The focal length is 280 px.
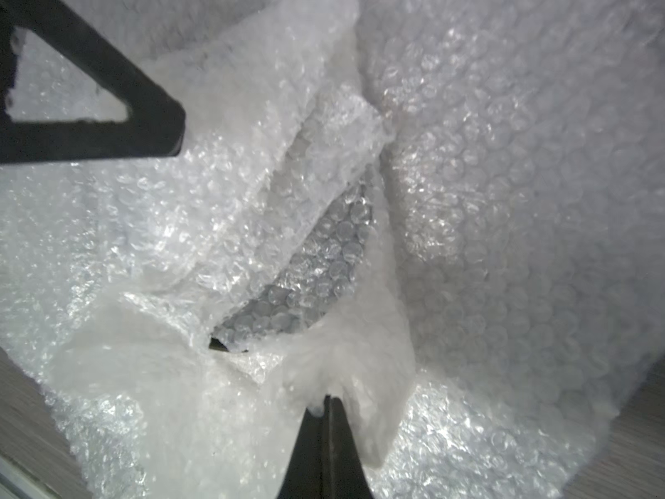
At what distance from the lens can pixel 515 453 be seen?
0.13m

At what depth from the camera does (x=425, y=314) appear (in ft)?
0.43

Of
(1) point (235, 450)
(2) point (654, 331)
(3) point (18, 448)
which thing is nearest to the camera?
(2) point (654, 331)

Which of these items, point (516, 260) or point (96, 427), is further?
point (96, 427)

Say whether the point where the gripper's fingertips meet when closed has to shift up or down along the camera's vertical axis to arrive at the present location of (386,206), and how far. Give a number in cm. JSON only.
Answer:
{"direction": "up", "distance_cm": 6.9}

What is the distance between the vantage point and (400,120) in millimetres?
124

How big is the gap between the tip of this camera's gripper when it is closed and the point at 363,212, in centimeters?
7.2

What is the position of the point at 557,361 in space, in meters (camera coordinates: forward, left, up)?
(0.118, -0.095, -0.044)

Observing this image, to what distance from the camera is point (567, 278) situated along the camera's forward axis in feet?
0.38

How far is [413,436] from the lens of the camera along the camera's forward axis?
0.14 metres

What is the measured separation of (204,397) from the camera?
148 mm

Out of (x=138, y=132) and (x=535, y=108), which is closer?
(x=138, y=132)

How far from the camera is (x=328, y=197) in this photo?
0.12 meters

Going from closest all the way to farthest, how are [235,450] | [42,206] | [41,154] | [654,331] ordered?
[41,154]
[654,331]
[235,450]
[42,206]

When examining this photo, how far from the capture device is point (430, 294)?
13.1 cm

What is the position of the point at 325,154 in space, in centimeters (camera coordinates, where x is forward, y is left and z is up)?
(11.3, 0.3, 3.6)

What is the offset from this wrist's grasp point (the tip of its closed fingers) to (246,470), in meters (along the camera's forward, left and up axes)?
(0.051, 0.046, -0.057)

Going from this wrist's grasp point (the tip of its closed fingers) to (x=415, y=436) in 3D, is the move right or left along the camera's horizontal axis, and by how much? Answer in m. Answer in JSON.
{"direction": "right", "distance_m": 0.040}

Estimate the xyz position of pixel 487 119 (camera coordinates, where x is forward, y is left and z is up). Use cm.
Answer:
(11.7, -6.5, 5.1)

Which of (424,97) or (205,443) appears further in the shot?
(205,443)

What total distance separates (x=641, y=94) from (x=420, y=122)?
79 millimetres

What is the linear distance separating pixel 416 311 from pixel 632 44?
126mm

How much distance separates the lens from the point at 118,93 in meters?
0.07

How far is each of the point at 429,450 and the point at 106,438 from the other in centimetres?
20.3

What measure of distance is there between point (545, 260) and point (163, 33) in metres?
0.22

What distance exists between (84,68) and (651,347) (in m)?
0.21

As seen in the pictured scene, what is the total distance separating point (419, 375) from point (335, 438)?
0.245 feet
